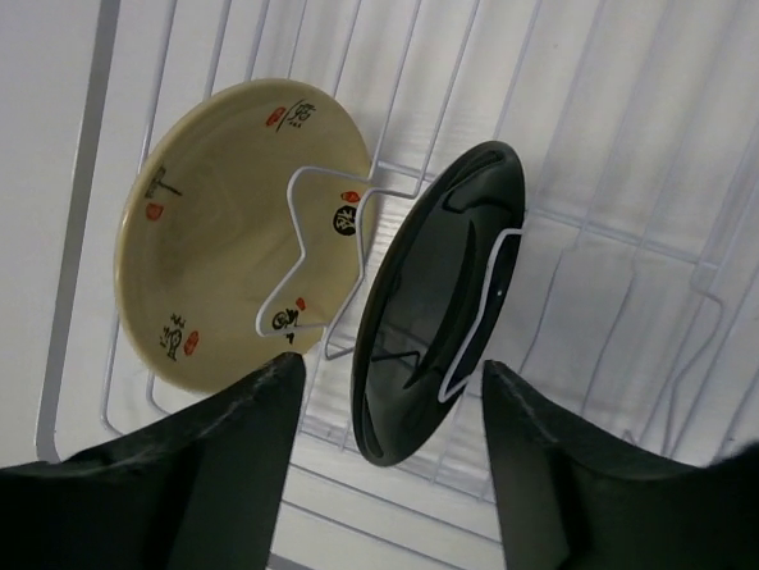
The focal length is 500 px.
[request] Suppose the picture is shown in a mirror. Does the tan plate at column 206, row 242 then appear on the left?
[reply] no
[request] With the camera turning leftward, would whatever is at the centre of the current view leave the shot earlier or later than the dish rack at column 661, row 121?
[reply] later
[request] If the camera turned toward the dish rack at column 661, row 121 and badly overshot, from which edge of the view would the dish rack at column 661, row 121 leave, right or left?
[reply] left
